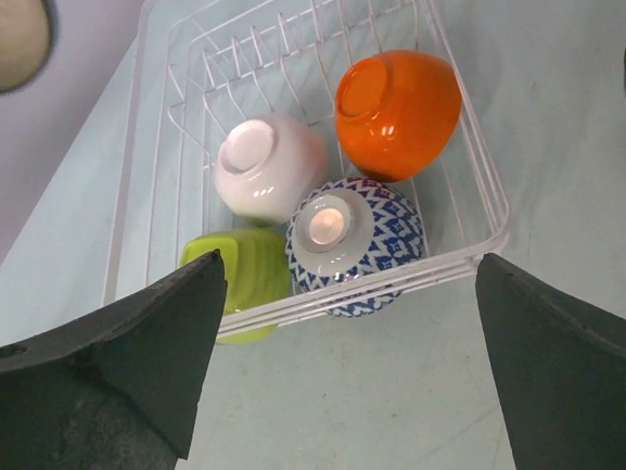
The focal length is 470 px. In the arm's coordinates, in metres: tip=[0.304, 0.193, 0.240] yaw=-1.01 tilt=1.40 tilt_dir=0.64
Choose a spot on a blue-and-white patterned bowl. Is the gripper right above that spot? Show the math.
Blue-and-white patterned bowl: at (355, 231)
Going straight down, the gripper lands at: (487, 368)
Offset right in the image: about -0.067 m
Offset up in the image: about 0.088 m
Image right, in the arm's axes = (cos(yaw), sin(yaw)) = (cos(-1.01), sin(-1.01)) = (0.532, -0.847)
Image up, in the arm's axes = (-sin(yaw), cos(yaw)) = (0.847, 0.532)
Move = offset right * image right + offset up * image up = -0.067 * (0.532, -0.847) + 0.088 * (0.847, 0.532) = (0.039, 0.104) m
Target = tip + move = (0.304, 0.193) + (0.039, 0.104) = (0.343, 0.297) m
Distance to move = sqrt(0.039^2 + 0.104^2) = 0.111 m
Lined up (within 0.02 m)? 0.111 >= 0.02, so no
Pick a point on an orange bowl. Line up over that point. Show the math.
Orange bowl: at (396, 98)
Going straight down, the gripper lands at: (487, 368)
Offset right in the image: about -0.026 m
Offset up in the image: about 0.183 m
Image right, in the arm's axes = (cos(yaw), sin(yaw)) = (cos(-1.01), sin(-1.01)) = (0.532, -0.847)
Image up, in the arm's axes = (-sin(yaw), cos(yaw)) = (0.847, 0.532)
Move = offset right * image right + offset up * image up = -0.026 * (0.532, -0.847) + 0.183 * (0.847, 0.532) = (0.141, 0.119) m
Target = tip + move = (0.304, 0.193) + (0.141, 0.119) = (0.445, 0.312) m
Distance to move = sqrt(0.141^2 + 0.119^2) = 0.185 m
Lined up before moving (within 0.02 m)? 0.185 >= 0.02, so no
